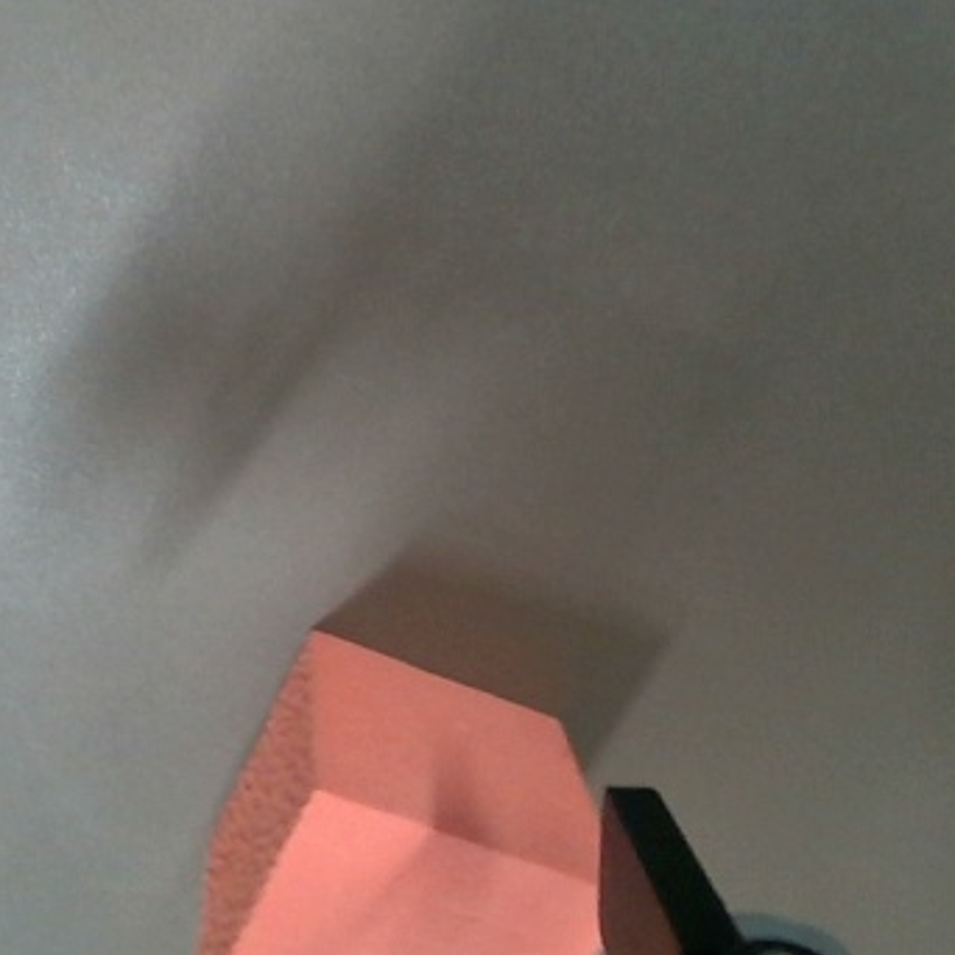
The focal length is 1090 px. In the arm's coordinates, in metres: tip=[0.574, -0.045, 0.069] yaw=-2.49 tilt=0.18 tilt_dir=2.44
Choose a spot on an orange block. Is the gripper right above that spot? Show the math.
Orange block: at (403, 855)
Spot straight below the gripper: (290, 627)
Error right in the image ~ 0.019 m
Error up in the image ~ -0.017 m
Image right, in the arm's axes = (cos(yaw), sin(yaw)) = (cos(-2.49), sin(-2.49)) = (-0.795, -0.606)
Image up, in the arm's axes = (-sin(yaw), cos(yaw)) = (0.606, -0.795)
Move = error right * image right + error up * image up = 0.019 * (-0.795, -0.606) + (-0.017) * (0.606, -0.795) = (-0.025, 0.002) m
New position = tip + move = (0.574, -0.045) + (-0.025, 0.002) = (0.549, -0.043) m
Length of the move = sqrt((-0.025)**2 + 0.002**2) = 0.025 m
Lined up (within 0.02 m)? 0.025 >= 0.02, so no
